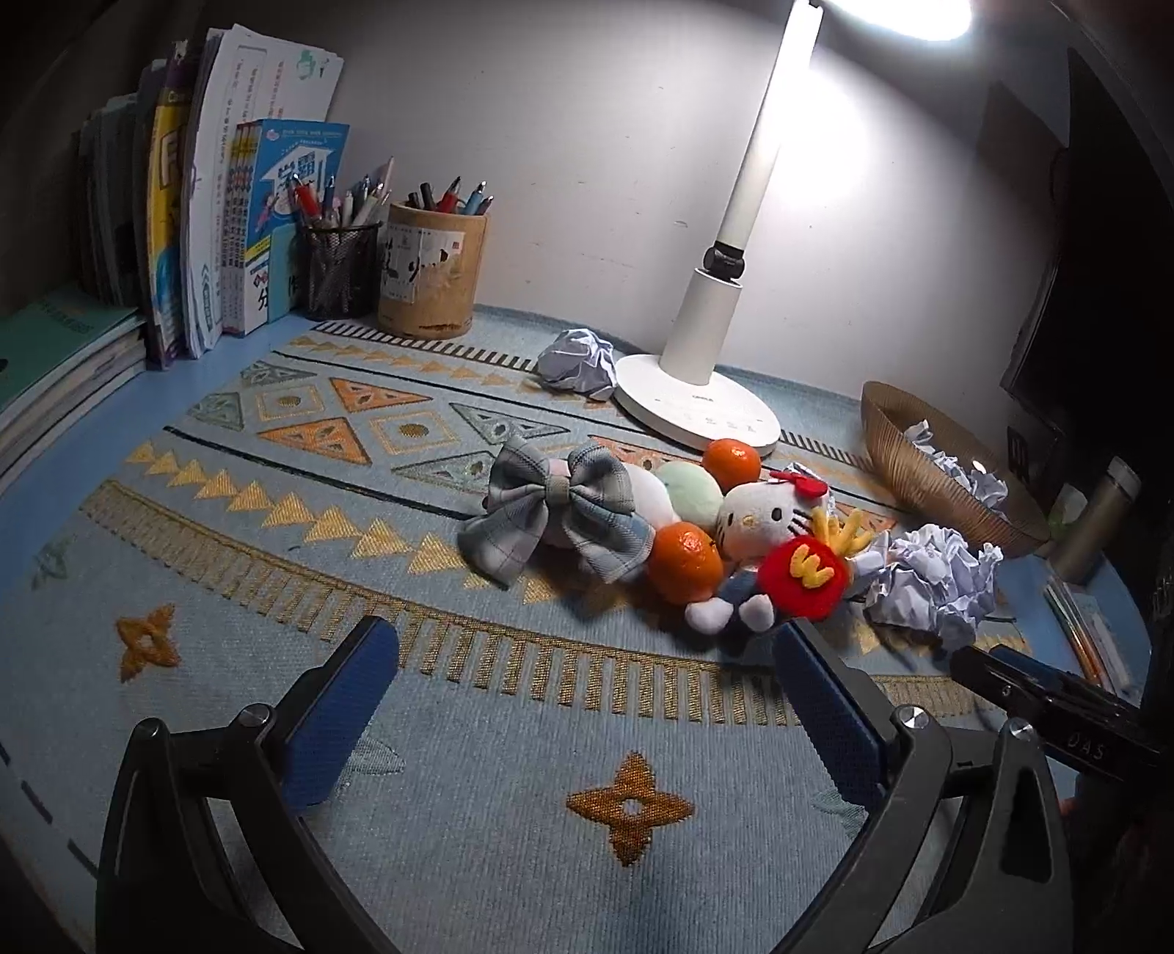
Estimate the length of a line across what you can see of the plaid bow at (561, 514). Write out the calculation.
True size ≈ 7.2 cm
Endpoints: (485, 508), (645, 522)
Size in the image = √((645 − 485)² + (522 − 508)²) = 161 px
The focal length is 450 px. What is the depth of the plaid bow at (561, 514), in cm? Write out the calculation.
Depth = focal length × true size / size in the image = 450 × 7.2 / 161 = 20.1 cm
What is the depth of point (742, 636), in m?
0.20
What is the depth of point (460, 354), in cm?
37.2
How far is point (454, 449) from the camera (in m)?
0.26
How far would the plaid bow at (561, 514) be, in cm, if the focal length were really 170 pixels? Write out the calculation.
Depth = focal length × true size / size in the image = 170 × 7.2 / 161 = 7.6 cm
